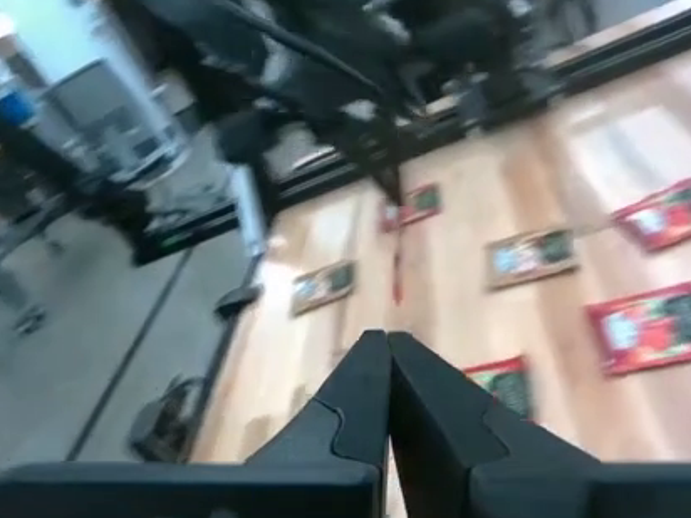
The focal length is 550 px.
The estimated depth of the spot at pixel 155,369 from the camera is 2.3 m.
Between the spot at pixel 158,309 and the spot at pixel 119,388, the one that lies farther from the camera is the spot at pixel 158,309.
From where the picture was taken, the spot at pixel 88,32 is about 3.9 m away.
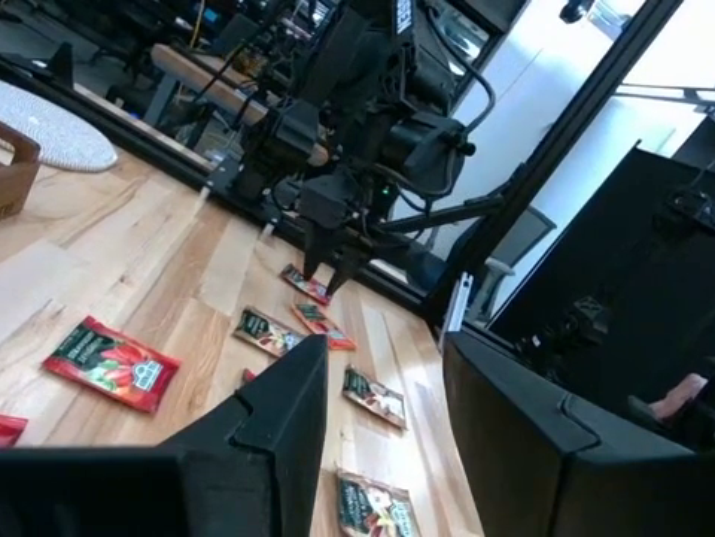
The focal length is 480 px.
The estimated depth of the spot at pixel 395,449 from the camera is 0.4 m.
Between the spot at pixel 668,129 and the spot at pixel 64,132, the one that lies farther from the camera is the spot at pixel 668,129.
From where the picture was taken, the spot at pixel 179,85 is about 1.9 m away.
